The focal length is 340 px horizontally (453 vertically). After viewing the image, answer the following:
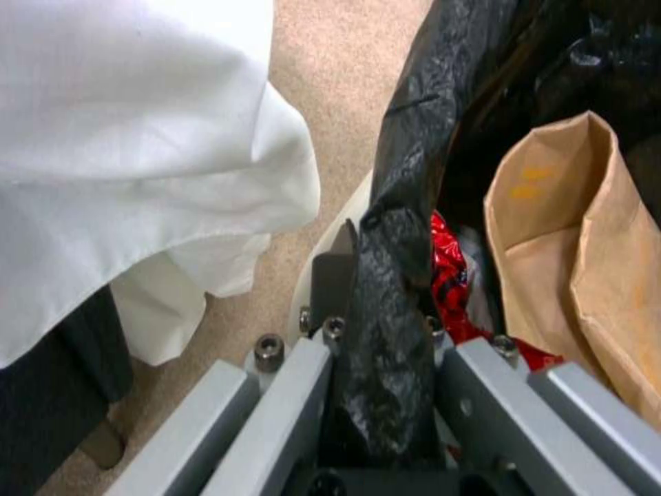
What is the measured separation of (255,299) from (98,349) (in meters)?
0.302

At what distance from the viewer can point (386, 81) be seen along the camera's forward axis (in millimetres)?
773

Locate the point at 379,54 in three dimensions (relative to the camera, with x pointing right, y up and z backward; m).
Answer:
(0.123, 0.342, -0.807)

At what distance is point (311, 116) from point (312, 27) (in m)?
0.221

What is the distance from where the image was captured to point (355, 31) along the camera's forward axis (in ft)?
2.676

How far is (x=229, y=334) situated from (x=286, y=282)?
0.099m

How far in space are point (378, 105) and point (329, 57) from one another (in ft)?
0.442

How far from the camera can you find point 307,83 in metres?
0.685

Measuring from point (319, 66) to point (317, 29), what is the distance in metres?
0.096

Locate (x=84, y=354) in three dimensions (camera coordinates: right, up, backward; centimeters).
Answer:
(-12.1, -4.1, -16.6)

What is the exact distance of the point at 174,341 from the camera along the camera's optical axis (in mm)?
374

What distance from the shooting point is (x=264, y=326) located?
1.522ft

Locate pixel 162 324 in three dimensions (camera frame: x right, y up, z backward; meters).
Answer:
(-0.172, -0.062, -0.349)

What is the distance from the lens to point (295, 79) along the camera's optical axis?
2.221ft

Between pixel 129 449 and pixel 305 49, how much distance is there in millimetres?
626

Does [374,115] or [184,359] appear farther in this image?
[374,115]

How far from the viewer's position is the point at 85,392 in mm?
187

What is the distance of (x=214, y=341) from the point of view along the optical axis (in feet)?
1.428

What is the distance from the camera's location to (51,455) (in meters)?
0.185
